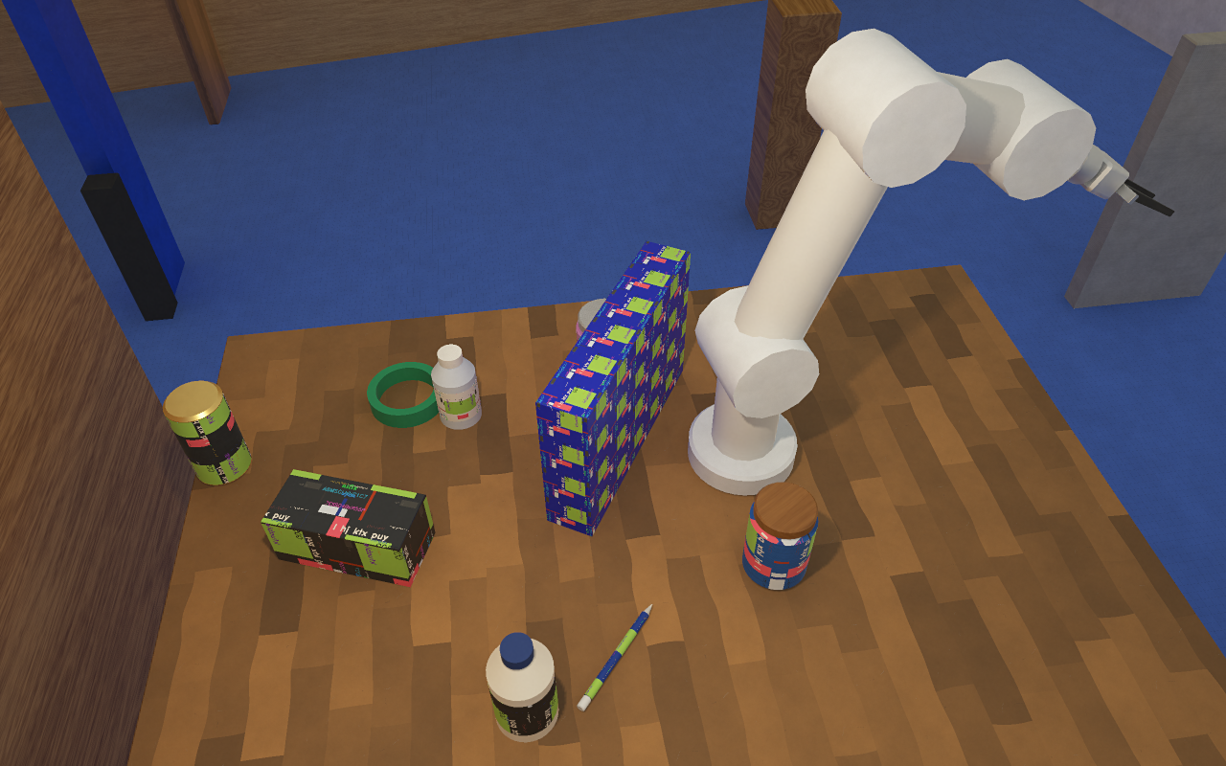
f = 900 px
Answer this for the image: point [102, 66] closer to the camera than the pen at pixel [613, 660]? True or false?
false
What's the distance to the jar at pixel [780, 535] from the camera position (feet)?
3.0 ft
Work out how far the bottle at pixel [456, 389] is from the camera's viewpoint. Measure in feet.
3.6 ft
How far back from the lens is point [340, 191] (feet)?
10.6 ft
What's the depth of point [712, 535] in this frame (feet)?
3.4 ft
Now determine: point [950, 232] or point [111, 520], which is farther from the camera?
point [950, 232]
